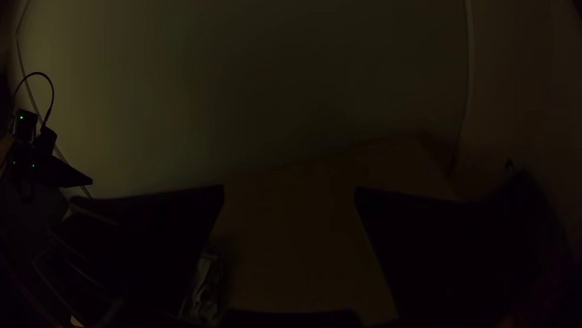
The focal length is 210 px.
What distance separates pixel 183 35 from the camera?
39.4cm

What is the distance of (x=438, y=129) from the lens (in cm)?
57.4

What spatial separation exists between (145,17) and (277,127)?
457 millimetres

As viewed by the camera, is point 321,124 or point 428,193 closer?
point 428,193

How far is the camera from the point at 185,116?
0.516 m

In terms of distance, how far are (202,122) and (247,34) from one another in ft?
0.859

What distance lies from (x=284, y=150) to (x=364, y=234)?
0.325 meters

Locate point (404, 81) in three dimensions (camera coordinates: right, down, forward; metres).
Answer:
(0.304, -0.153, 0.479)

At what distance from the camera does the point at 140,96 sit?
47.0 centimetres

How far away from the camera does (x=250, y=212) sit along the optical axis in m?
0.465

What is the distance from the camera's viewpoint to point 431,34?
1.310ft

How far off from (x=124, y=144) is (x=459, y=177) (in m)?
1.325

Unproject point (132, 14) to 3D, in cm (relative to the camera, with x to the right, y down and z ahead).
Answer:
(-39.3, -30.9, 33.7)

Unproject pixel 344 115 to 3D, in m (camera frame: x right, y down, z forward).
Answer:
(0.143, -0.060, 0.532)

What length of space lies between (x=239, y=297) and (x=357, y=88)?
0.528 m

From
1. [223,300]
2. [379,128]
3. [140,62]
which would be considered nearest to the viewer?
[223,300]

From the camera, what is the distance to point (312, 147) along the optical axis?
0.585 m

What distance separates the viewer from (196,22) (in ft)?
1.246

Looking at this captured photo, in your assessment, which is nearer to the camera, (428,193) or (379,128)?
(428,193)

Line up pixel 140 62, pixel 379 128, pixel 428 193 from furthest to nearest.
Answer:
pixel 379 128 → pixel 140 62 → pixel 428 193

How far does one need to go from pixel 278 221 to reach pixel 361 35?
45.2cm

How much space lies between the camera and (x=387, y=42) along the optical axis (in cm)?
42.2

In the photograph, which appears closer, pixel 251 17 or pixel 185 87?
pixel 251 17
